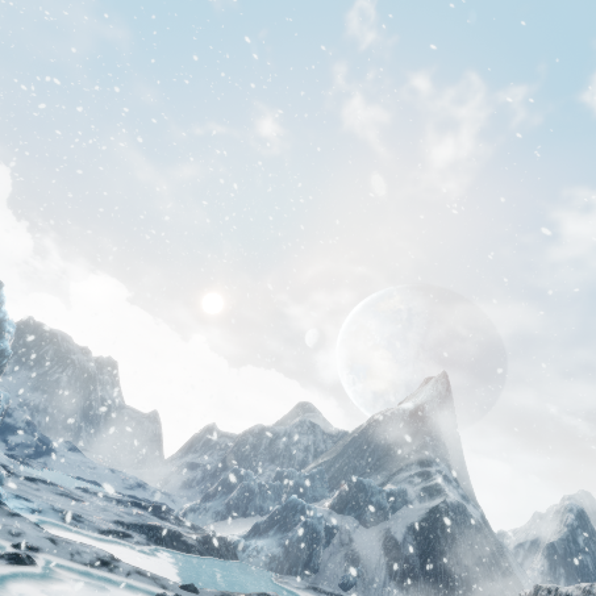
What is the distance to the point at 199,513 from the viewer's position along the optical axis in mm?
46620

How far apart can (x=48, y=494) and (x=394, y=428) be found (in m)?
50.0

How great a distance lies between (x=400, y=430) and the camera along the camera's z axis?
65.6 meters

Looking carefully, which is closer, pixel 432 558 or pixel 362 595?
pixel 362 595

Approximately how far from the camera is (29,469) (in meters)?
47.9

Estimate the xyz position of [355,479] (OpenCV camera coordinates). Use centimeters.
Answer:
(628, 1985, 4634)

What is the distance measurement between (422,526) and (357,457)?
68.9 feet

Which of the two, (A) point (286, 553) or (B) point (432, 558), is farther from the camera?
(B) point (432, 558)

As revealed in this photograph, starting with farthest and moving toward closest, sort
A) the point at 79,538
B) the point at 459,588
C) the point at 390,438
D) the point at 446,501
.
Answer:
the point at 390,438
the point at 446,501
the point at 459,588
the point at 79,538

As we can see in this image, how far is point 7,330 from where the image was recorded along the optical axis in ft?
133

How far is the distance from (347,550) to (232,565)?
1249 centimetres

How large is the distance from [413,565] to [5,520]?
33.9 m

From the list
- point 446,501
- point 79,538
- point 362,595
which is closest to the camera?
point 79,538

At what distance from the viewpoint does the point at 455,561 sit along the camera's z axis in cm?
3789

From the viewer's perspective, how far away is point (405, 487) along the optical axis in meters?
48.0

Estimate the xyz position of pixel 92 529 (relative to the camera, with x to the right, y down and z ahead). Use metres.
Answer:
(-10.89, 12.31, 22.15)

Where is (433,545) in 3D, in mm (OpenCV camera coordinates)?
(12342, 22636, 39115)

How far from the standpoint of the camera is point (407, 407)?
71.2 meters

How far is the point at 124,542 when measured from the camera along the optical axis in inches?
886

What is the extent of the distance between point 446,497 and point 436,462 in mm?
9565

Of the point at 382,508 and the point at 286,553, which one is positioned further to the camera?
the point at 382,508

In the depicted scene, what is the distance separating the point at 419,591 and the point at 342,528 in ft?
27.3

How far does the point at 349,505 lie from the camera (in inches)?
1749
